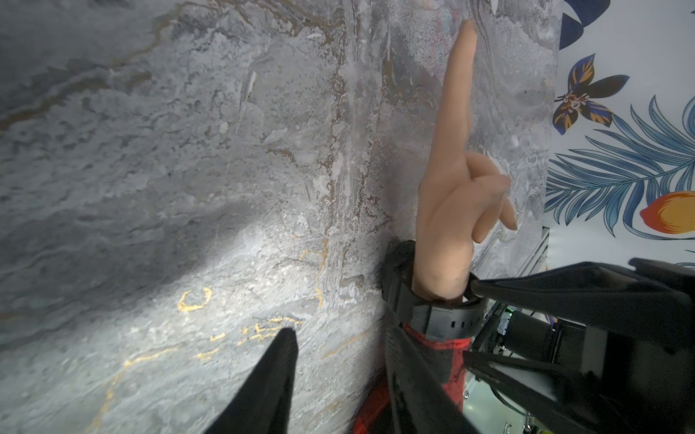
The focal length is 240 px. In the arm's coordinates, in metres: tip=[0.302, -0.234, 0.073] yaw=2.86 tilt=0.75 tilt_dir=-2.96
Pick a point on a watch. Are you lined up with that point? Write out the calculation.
Watch: pixel (442, 321)
Going straight down, the gripper lands at: (275, 284)
Offset right in the picture ≈ 0.101 m
Offset up in the picture ≈ -0.039 m
Picture right, in the arm's axes = (cos(yaw), sin(yaw)) = (cos(2.86), sin(2.86)) = (-0.961, 0.278)
Picture up, in the arm's axes = (-sin(yaw), cos(yaw)) = (-0.278, -0.961)
Move = offset right × picture right + offset up × picture up = 0.101 × (-0.961, 0.278) + (-0.039) × (-0.278, -0.961) = (-0.086, 0.066) m
Goal = tip + move = (0.302, -0.234) + (-0.086, 0.066) = (0.216, -0.168) m
Distance to move = √((-0.086)² + 0.066²) = 0.108 m
Lined up (within 0.02 m)? 0.108 ≥ 0.02, so no
